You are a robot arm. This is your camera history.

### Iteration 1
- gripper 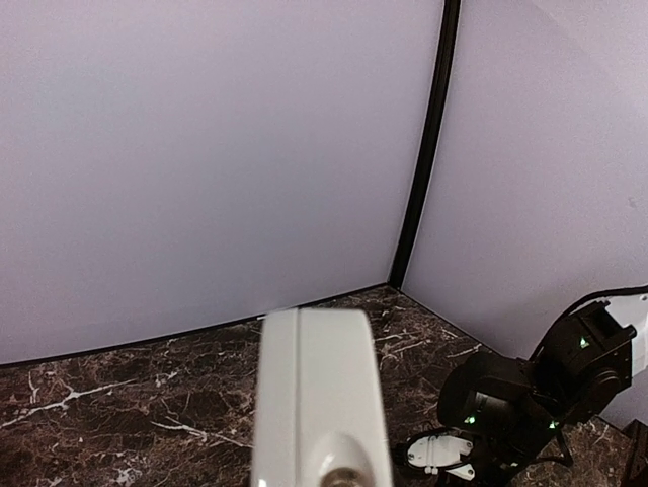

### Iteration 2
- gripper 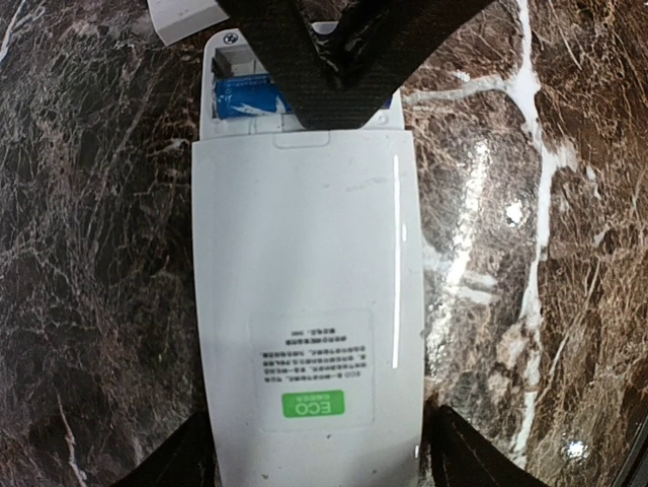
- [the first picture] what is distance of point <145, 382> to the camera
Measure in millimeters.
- I'd estimate 456 mm.

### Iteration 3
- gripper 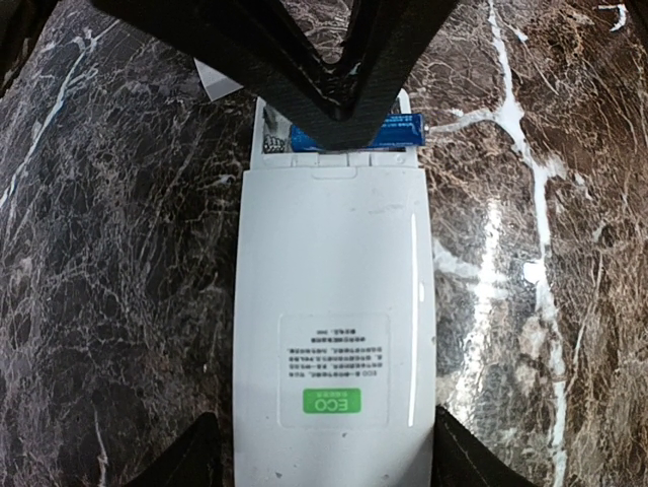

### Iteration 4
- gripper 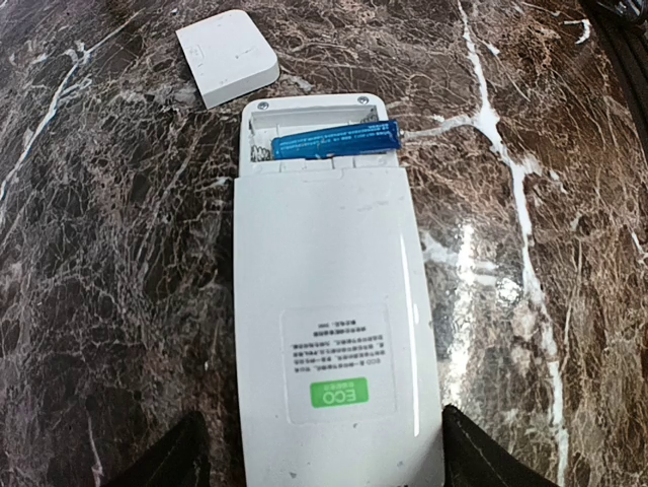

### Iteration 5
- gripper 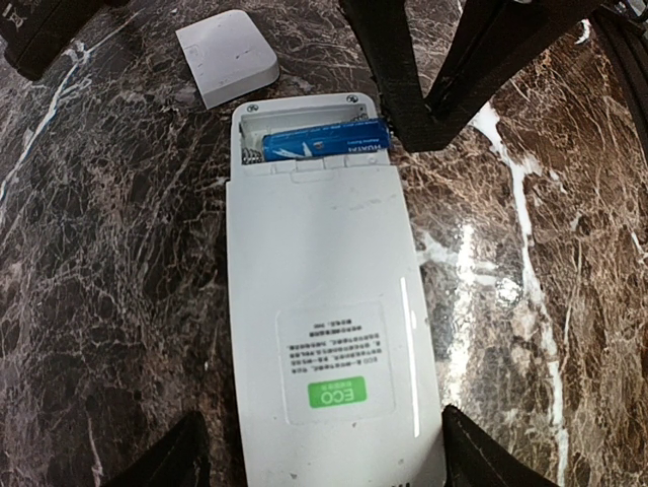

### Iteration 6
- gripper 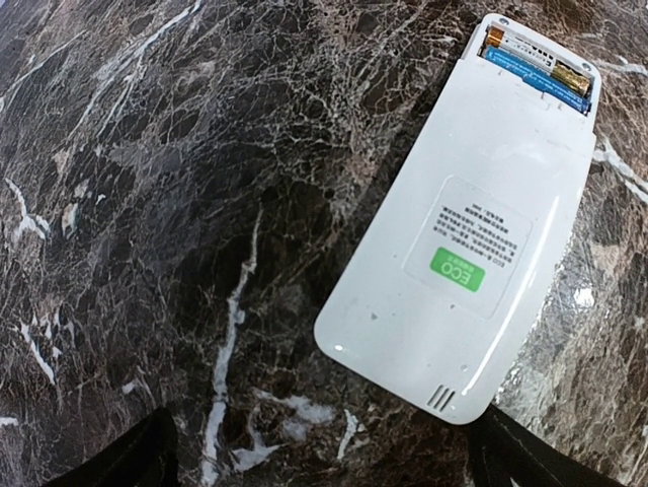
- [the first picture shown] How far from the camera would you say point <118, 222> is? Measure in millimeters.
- Roughly 473 mm from the viewpoint.
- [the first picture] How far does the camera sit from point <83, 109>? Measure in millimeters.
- It's roughly 381 mm from the lens.
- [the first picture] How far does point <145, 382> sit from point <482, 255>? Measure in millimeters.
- ~738 mm
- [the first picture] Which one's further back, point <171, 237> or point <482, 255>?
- Point <482, 255>.
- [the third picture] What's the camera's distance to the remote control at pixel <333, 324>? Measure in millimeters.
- It's 88 mm away.
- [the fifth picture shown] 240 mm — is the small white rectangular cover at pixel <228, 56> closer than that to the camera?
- yes
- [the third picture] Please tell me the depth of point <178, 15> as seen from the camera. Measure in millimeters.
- Maybe 46 mm.
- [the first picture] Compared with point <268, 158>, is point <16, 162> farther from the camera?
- no
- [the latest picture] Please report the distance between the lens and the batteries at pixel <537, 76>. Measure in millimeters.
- It's 92 mm away.
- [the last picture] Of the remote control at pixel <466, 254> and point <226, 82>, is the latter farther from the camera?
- yes
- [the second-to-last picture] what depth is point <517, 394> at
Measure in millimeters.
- Approximately 98 mm.
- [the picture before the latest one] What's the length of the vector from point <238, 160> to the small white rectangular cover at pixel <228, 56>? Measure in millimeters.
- approx 59 mm
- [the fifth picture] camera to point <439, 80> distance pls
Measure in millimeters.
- 94 mm from the camera.
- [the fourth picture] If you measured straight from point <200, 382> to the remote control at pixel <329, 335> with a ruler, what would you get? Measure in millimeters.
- approx 46 mm
